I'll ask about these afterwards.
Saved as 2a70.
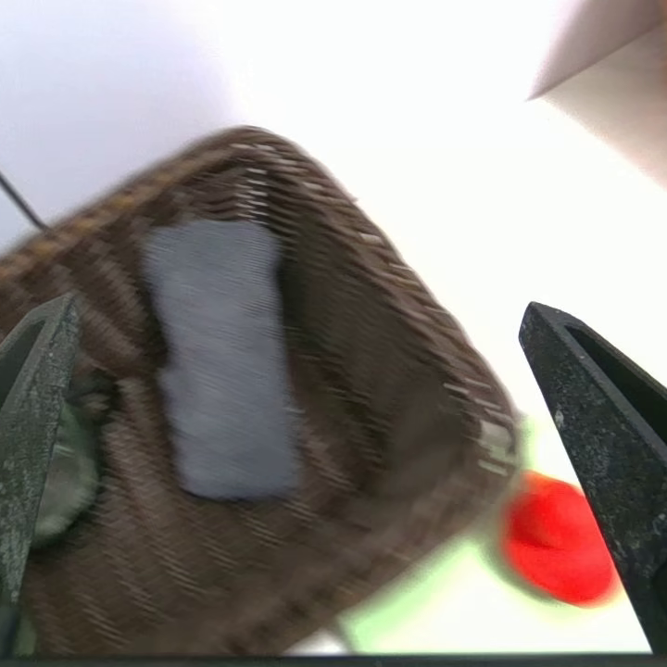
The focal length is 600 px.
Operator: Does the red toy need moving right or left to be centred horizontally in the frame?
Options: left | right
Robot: left
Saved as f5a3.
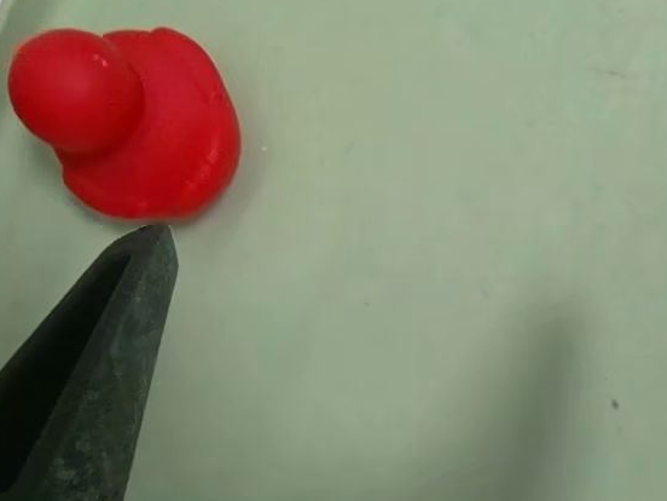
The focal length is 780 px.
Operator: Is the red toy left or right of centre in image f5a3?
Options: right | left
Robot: left
